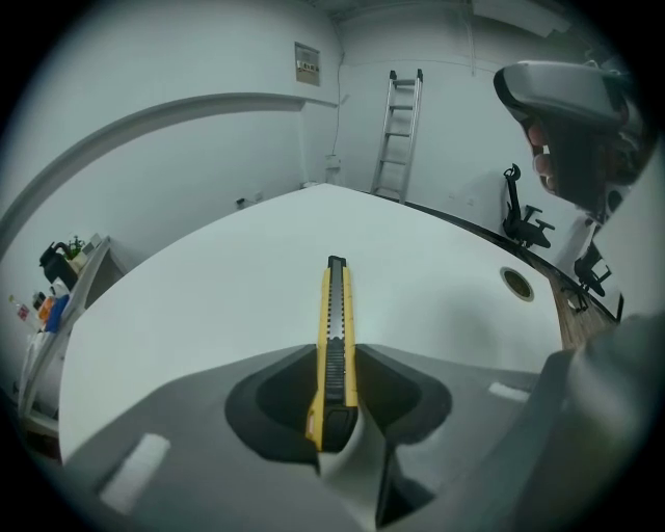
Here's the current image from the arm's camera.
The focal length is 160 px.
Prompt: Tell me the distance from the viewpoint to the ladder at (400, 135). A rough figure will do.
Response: ~1500 millimeters.

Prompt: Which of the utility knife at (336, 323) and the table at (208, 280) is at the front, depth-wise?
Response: The utility knife.

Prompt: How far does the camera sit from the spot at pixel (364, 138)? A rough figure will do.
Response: ~1824 millimeters.

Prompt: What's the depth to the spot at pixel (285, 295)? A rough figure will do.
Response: ~147 millimeters.

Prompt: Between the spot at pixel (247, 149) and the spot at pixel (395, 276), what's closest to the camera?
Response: The spot at pixel (395, 276).

